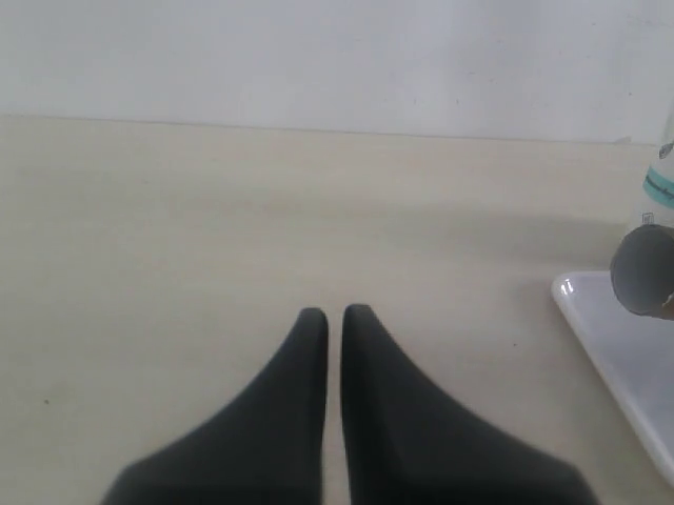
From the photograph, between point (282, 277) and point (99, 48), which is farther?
point (99, 48)

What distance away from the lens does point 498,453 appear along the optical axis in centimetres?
6.0

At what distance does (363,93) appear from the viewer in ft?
2.227

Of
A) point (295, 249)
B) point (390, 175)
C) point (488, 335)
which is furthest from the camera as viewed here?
point (390, 175)

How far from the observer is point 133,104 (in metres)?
0.679

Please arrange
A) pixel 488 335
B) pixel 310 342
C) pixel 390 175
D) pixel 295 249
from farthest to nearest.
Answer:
pixel 390 175, pixel 295 249, pixel 488 335, pixel 310 342

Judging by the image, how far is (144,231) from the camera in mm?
482

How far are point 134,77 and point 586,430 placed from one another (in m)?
0.614

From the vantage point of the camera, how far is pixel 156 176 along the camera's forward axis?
57.7 cm

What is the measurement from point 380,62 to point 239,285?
0.372 meters

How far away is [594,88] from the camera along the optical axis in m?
0.669

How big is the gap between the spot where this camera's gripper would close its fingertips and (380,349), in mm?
29

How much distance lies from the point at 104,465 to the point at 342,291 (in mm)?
202

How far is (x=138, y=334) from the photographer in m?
0.373

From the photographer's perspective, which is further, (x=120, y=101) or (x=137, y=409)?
(x=120, y=101)

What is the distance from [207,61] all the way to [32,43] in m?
0.209

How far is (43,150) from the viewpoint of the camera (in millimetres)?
615

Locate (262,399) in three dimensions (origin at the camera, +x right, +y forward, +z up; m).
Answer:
(-0.011, 0.076, -0.025)

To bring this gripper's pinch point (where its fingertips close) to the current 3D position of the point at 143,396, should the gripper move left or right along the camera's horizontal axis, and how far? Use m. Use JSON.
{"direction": "left", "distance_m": 0.122}

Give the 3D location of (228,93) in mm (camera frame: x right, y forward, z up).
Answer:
(-139, 673, 176)

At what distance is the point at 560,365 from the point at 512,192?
0.257 m

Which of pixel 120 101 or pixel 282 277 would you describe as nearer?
pixel 282 277

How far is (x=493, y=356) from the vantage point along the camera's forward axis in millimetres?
365

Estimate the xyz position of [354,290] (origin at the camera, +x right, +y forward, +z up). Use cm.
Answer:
(1.6, 42.0, -5.0)

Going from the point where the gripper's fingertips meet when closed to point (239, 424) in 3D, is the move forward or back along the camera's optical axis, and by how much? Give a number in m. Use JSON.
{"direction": "back", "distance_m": 0.051}

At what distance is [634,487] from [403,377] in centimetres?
27.9

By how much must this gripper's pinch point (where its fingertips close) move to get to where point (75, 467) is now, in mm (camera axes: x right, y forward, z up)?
(-144, 168, -99)
